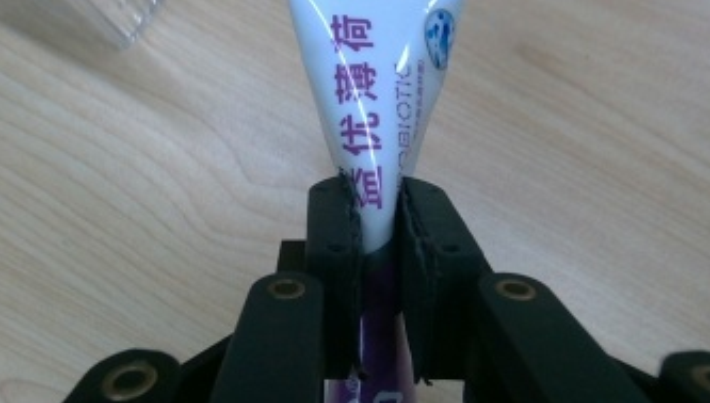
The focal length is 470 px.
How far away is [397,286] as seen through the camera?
0.10 metres

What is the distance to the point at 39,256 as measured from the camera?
0.610ft

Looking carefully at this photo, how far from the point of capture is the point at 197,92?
198 millimetres

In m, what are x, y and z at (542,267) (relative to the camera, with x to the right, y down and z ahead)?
(0.073, 0.026, 0.187)

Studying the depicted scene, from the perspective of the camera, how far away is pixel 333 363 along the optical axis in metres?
0.08

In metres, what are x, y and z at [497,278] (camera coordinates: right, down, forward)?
(0.023, 0.012, 0.075)

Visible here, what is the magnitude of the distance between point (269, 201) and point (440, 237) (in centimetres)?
12.1

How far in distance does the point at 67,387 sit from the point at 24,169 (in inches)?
3.66

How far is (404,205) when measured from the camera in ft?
0.31

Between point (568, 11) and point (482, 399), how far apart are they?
18.9 cm

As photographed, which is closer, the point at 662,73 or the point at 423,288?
the point at 423,288

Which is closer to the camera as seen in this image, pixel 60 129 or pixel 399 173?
pixel 399 173

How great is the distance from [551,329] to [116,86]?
20.1cm

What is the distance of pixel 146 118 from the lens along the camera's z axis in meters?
0.20

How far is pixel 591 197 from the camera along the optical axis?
0.19 meters

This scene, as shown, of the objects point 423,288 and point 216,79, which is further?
point 216,79

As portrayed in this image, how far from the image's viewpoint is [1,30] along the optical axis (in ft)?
0.67

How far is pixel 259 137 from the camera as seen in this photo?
0.640ft

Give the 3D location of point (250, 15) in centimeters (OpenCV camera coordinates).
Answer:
(-4.7, -8.4, 20.4)

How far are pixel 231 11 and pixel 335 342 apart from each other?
175 millimetres

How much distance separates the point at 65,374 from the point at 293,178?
0.12 m
